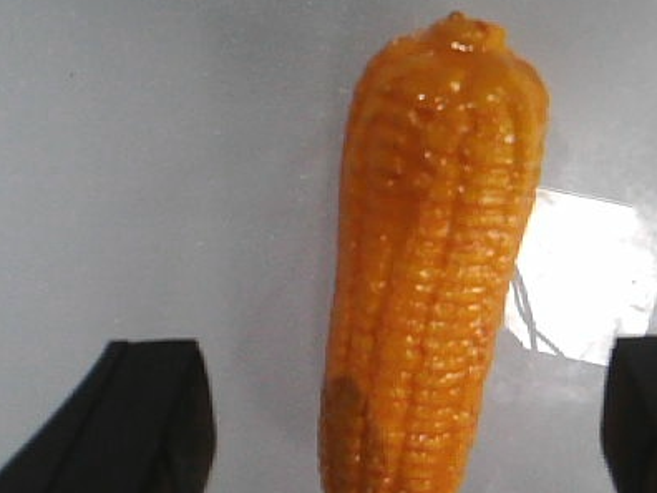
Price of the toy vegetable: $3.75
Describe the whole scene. An orange, corn-shaped item with a glossy, bumpy surface lies on a plain gray surface. A bright white patch shows beside it on the right, and dark gripper fingers poke in at the lower left and right edges.
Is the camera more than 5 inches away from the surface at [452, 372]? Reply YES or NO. YES.
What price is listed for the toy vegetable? The listed price is $3.75.
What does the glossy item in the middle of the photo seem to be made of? It looks like it is made of shiny molded plastic.
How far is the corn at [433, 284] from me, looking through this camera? 7 inches.
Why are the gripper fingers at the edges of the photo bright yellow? They aren't yellow; they're black.
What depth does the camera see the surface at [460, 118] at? 6 inches.
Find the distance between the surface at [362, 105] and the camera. 7 inches.
